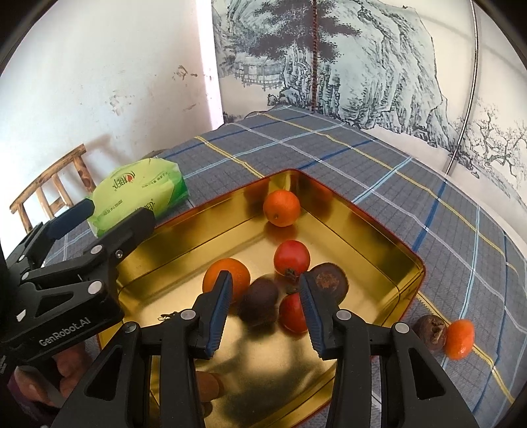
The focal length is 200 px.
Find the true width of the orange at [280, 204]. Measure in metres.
Best guess: 0.037 metres.

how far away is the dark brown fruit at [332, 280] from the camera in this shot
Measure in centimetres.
Roughly 15.0 centimetres.

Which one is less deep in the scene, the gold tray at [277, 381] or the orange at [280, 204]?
The gold tray is the nearer one.

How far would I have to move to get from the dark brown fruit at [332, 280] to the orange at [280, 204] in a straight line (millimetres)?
Looks like 88 millimetres.

